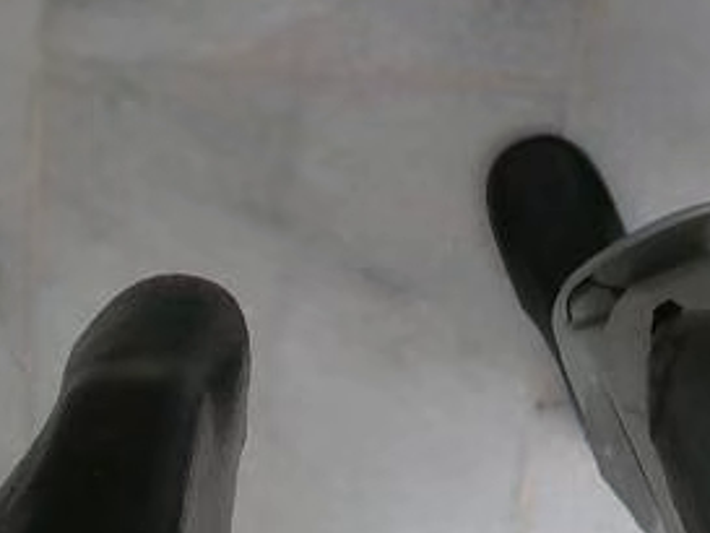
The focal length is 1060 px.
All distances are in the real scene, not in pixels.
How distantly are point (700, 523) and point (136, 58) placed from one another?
59.1 centimetres

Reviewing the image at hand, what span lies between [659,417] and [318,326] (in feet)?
1.835

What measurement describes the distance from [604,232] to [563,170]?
0.043 m

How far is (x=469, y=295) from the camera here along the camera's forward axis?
2.127 ft

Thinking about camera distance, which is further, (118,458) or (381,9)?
(381,9)

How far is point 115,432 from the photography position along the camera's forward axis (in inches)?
2.81

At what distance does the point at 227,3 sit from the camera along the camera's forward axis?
63.1 cm

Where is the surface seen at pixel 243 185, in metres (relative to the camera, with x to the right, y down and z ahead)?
(-0.067, -0.049, 0.650)

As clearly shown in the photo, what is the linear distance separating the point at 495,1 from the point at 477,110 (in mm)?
64

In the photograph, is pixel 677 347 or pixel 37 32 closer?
pixel 677 347

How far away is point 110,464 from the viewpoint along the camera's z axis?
68 mm

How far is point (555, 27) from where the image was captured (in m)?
0.615

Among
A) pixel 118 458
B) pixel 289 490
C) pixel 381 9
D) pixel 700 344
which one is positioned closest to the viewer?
pixel 118 458

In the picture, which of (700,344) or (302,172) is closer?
(700,344)

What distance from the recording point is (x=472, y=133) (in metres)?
0.630

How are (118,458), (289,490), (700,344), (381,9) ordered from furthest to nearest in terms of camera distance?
(289,490), (381,9), (700,344), (118,458)

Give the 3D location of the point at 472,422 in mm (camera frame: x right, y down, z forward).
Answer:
(73, 96, 663)

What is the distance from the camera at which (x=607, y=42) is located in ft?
2.012

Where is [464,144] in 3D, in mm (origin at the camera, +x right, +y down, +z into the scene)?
(65, -73, 632)

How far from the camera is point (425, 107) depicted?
2.068ft

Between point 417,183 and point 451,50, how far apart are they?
0.081 m

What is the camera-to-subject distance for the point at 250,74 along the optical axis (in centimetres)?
63.7

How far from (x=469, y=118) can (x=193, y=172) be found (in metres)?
0.170
